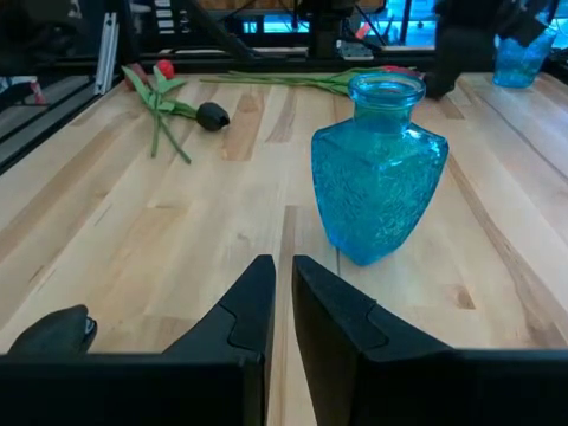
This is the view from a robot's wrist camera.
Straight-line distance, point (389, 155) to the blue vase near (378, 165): 1.0 cm.
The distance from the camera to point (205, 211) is 34.3 cm.
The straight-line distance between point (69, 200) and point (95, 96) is 33.3 cm.
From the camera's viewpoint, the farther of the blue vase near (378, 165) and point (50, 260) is point (50, 260).
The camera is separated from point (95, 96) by 61.7 cm.
